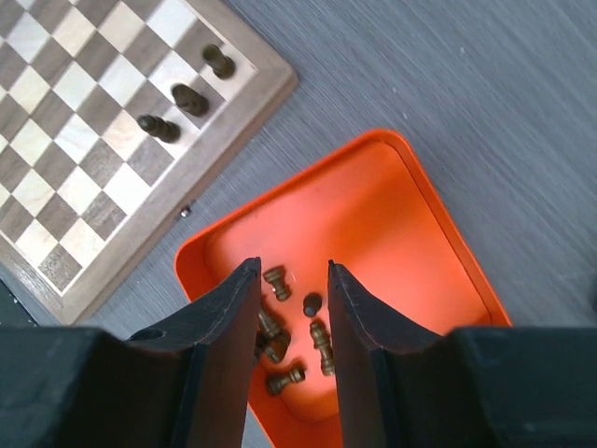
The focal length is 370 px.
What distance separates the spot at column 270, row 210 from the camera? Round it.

30 cm.

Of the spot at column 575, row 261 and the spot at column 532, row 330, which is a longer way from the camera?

The farther one is the spot at column 575, row 261.

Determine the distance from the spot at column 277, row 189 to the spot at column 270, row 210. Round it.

roughly 5 cm

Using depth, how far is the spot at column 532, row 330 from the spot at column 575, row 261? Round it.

Somewhere around 30 cm.

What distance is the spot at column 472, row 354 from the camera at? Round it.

Approximately 3 cm.

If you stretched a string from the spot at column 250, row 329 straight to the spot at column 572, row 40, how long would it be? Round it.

Estimated: 31 cm.

